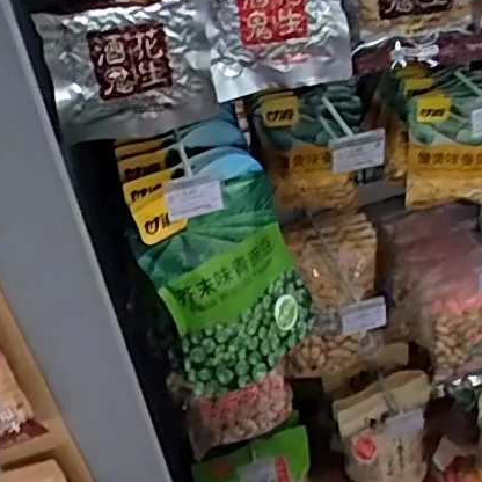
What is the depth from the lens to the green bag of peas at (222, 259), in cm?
75.2
